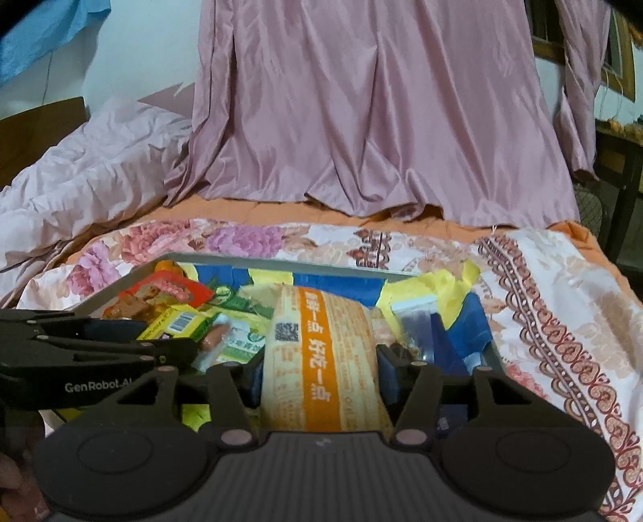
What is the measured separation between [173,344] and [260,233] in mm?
265

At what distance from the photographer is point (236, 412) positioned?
6.5 cm

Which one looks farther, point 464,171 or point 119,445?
point 464,171

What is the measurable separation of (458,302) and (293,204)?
50.0cm

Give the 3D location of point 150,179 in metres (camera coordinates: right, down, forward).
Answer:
(-0.487, -0.280, 0.696)

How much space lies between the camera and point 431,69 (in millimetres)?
575

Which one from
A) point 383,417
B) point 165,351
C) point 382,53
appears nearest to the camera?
point 383,417

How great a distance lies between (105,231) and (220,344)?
24.89 inches

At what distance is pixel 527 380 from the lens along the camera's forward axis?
179mm

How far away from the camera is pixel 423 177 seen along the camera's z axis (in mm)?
630

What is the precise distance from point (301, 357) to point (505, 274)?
28.9cm

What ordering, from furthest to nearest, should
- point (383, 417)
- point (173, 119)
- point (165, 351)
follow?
1. point (173, 119)
2. point (165, 351)
3. point (383, 417)

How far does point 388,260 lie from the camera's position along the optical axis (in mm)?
349

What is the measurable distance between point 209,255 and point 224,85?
2.238 feet

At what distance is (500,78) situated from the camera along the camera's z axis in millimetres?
561

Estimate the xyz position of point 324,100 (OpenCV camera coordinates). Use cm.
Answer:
(-0.2, -42.3, 61.5)

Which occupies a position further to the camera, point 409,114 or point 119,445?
point 409,114

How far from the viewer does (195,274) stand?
0.342m

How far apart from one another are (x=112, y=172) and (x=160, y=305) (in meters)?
0.577

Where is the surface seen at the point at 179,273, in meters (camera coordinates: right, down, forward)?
(-0.173, -0.007, 0.327)

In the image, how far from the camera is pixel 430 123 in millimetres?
621

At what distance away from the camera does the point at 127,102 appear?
0.882m

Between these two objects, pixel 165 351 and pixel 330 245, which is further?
pixel 330 245
